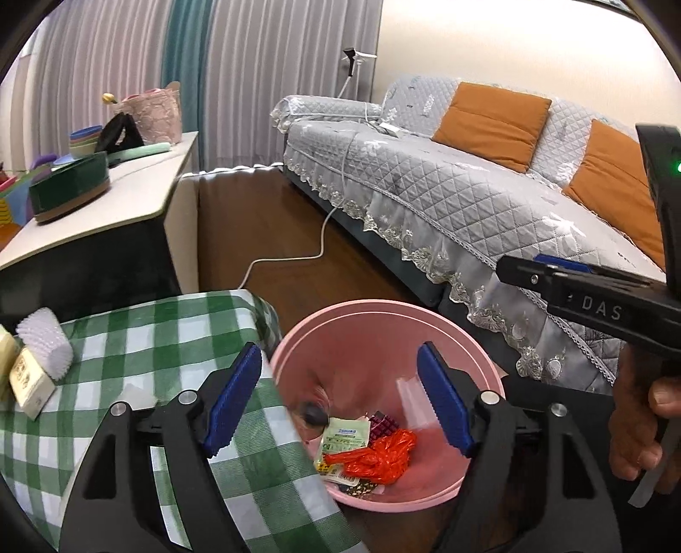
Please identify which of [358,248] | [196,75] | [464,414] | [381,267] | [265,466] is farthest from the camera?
[196,75]

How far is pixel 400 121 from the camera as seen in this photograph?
4.617 ft

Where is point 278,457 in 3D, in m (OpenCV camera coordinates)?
(-0.040, 0.116, 0.136)

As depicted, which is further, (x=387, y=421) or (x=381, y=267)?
(x=381, y=267)

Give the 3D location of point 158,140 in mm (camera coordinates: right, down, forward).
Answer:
(-512, -384, 528)

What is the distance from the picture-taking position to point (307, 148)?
3.734 ft

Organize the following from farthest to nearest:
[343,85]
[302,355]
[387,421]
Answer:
[343,85], [387,421], [302,355]

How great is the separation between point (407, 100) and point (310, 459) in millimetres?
1774

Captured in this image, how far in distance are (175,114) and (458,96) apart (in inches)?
47.10

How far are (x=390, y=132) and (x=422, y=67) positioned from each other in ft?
2.912

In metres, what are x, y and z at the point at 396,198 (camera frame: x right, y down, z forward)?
(0.148, -0.211, 0.667)

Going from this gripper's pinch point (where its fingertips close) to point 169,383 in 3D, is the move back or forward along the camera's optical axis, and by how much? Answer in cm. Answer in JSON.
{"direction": "forward", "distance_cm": 3.4}

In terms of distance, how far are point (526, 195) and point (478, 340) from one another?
0.340 meters

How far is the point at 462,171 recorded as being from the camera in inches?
19.41

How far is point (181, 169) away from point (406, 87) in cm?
158.4

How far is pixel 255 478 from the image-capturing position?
12.1 centimetres

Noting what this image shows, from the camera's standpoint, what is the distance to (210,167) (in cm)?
174.8

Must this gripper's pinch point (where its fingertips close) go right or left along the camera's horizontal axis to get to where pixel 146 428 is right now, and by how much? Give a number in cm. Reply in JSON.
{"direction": "left", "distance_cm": 6.0}

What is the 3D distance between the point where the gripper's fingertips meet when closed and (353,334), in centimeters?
20.7

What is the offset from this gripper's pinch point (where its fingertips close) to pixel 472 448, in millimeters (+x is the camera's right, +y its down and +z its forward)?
(38, 14, -75)

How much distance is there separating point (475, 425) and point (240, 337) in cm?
20.1

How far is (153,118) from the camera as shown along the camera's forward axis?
18.95 inches

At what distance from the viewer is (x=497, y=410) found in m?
0.063

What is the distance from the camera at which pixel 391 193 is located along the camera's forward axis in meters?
0.682

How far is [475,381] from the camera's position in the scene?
10.44 inches

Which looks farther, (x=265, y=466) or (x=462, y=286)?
(x=462, y=286)
